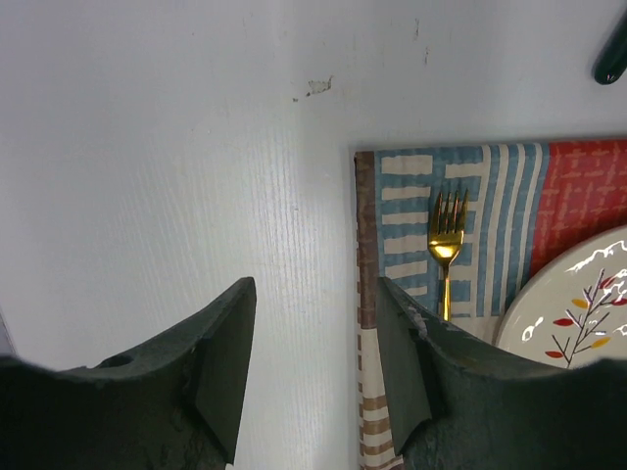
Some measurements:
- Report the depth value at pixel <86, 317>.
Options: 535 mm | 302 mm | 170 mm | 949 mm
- 302 mm
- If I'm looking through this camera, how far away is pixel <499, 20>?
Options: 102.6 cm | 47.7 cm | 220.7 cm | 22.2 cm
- 22.2 cm
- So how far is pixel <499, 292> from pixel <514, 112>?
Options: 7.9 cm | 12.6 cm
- 12.6 cm
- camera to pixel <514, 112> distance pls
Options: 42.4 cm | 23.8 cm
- 23.8 cm
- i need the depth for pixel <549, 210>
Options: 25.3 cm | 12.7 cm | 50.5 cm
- 25.3 cm
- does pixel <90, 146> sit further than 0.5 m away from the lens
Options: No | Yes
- No
